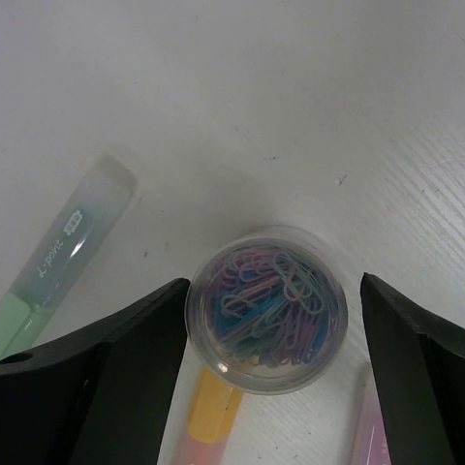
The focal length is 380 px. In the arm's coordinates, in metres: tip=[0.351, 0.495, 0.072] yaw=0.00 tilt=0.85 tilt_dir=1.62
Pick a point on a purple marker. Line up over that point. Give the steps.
Purple marker: pixel (370, 426)
Going straight down, the gripper lands at: (276, 284)
Gap right in the image: about 0.042 m
Gap up in the image: about -0.075 m
Image right, in the arm's axes = (cos(yaw), sin(yaw)) = (cos(0.00), sin(0.00)) = (1.000, 0.000)
Image up, in the arm's axes = (-sin(yaw), cos(yaw)) = (0.000, 1.000)
Move = gap right * image right + gap up * image up = 0.042 * (1.000, 0.000) + (-0.075) * (0.000, 1.000) = (0.042, -0.075) m
Goal = tip + move = (0.351, 0.495) + (0.042, -0.075) = (0.393, 0.420) m
Distance to move = sqrt(0.042^2 + (-0.075)^2) = 0.086 m
Already lined up (within 0.02 m)? 0.086 >= 0.02, so no
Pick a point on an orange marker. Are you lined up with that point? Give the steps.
Orange marker: pixel (215, 401)
Going straight down, the gripper lands at: (276, 284)
Gap right in the image: about -0.032 m
Gap up in the image: about -0.060 m
Image right, in the arm's axes = (cos(yaw), sin(yaw)) = (cos(0.00), sin(0.00)) = (1.000, 0.000)
Image up, in the arm's axes = (-sin(yaw), cos(yaw)) = (0.000, 1.000)
Move = gap right * image right + gap up * image up = -0.032 * (1.000, 0.000) + (-0.060) * (0.000, 1.000) = (-0.032, -0.060) m
Goal = tip + move = (0.351, 0.495) + (-0.032, -0.060) = (0.319, 0.435) m
Distance to move = sqrt((-0.032)^2 + (-0.060)^2) = 0.068 m
Lined up (within 0.02 m)? 0.068 >= 0.02, so no
